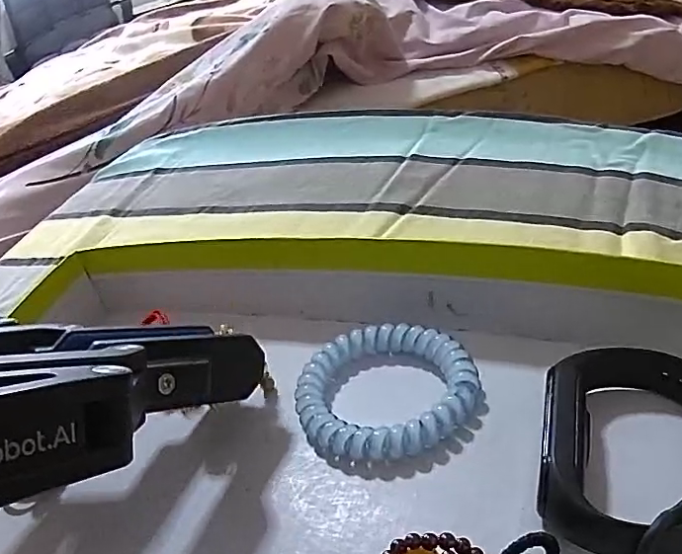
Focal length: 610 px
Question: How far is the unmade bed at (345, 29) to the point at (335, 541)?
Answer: approx. 28.7in

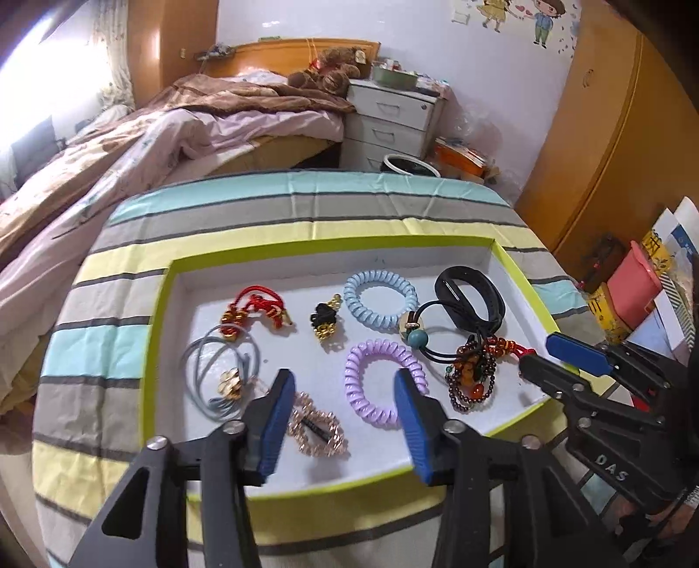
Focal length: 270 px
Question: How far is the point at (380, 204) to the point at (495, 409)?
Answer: approx. 9.3in

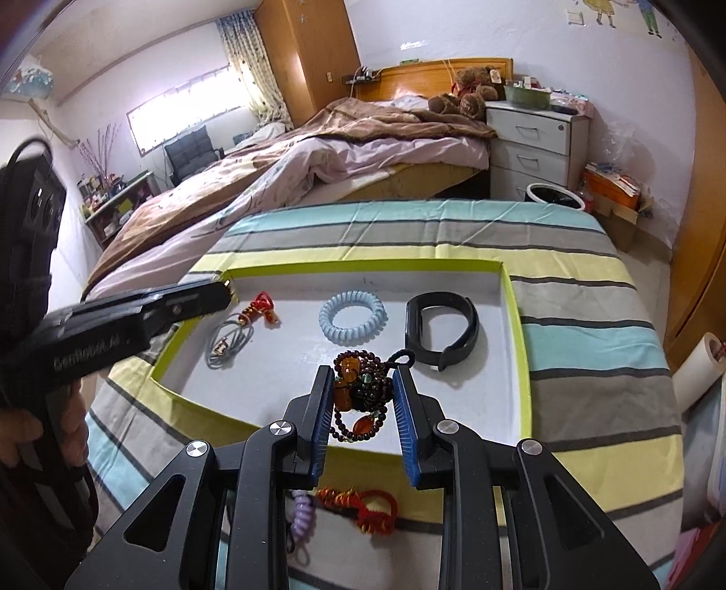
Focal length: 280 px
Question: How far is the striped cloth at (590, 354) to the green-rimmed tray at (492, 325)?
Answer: approx. 3.4in

